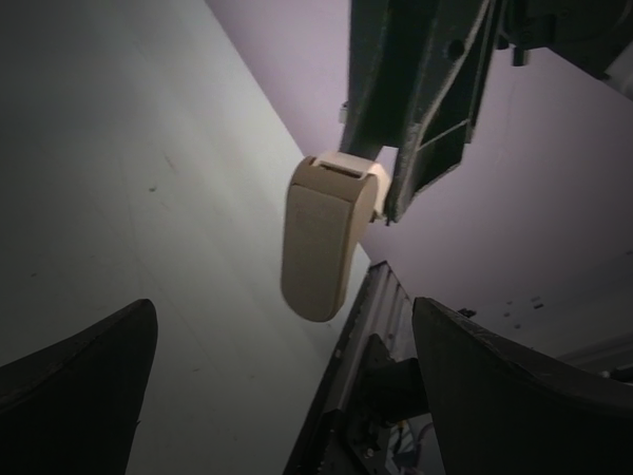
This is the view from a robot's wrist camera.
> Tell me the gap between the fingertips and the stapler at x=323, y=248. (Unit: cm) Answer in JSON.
{"estimate_cm": 3}
